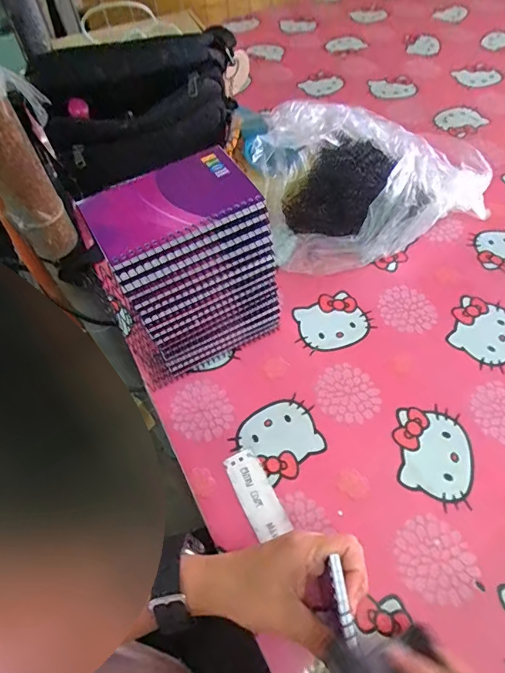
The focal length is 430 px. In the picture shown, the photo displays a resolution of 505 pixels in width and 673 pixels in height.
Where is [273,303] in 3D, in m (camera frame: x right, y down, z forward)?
(0.022, -0.034, 0.442)

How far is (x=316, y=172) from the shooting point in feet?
1.83

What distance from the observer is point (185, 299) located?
372 millimetres

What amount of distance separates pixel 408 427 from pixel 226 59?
511 millimetres

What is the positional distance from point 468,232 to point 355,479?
35.8 cm

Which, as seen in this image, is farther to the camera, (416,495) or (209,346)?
(209,346)

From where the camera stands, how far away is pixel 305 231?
0.55 meters

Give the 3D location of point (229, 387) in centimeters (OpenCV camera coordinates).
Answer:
(-2.4, 5.5, 45.3)

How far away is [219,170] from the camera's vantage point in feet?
1.15

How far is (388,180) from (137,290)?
0.36 m

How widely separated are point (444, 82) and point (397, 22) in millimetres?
244

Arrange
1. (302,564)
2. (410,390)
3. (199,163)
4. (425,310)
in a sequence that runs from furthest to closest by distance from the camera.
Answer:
(425,310) > (410,390) > (199,163) > (302,564)

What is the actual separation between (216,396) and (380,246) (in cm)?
26.6

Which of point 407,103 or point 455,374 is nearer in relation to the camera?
point 455,374

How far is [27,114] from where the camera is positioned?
0.58 metres

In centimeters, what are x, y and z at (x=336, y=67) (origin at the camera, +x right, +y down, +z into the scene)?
(15.7, -50.3, 79.7)

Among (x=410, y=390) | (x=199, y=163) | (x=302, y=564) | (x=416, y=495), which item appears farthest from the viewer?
(x=410, y=390)

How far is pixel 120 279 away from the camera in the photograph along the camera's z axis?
319 mm

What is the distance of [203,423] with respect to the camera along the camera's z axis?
43.2cm

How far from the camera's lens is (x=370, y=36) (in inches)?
33.69

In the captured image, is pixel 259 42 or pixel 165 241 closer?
pixel 165 241

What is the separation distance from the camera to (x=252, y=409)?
17.19 inches

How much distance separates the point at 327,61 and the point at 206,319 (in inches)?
26.29
